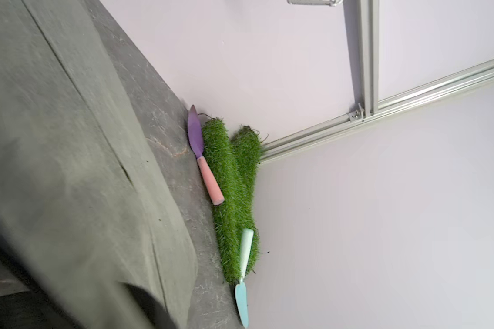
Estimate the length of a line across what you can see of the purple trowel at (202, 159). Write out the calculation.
True span ≈ 19.1 cm
Opposite edges: (188, 113), (217, 205)
Span in pixels = √((217 - 188)² + (205 - 113)²) = 96 px
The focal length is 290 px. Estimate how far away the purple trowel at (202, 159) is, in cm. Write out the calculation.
Depth = focal length × true span / span in pixels = 290 × 19.1 / 96 = 57.7 cm
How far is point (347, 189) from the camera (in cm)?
73.2
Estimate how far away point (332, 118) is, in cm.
77.5
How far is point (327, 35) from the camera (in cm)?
56.8
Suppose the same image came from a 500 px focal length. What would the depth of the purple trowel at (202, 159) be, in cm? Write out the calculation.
Depth = focal length × true span / span in pixels = 500 × 19.1 / 96 = 99.5 cm
